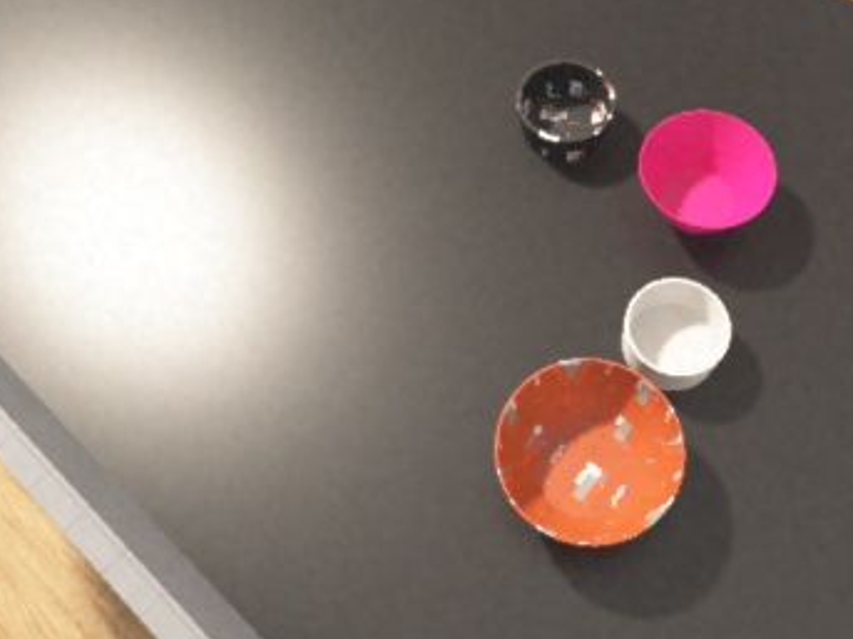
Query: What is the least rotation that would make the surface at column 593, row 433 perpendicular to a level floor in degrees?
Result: 89
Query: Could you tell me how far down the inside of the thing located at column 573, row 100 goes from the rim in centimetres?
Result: 4.3
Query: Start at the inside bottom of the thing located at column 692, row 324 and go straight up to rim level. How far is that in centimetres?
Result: 4.3
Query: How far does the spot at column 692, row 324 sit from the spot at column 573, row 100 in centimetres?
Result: 26.1
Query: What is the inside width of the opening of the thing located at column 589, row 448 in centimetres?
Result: 14.5
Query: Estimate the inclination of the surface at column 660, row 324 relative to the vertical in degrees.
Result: 90
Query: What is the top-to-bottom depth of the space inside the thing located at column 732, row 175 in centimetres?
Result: 5.8
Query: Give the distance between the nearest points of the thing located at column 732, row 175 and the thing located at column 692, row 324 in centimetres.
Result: 4.9
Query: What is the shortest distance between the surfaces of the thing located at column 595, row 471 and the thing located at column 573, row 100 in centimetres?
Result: 22.1
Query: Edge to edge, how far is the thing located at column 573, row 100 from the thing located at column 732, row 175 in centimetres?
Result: 4.4
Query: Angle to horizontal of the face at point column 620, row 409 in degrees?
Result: 49
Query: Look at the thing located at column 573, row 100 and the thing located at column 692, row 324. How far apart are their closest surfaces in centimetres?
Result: 15.7
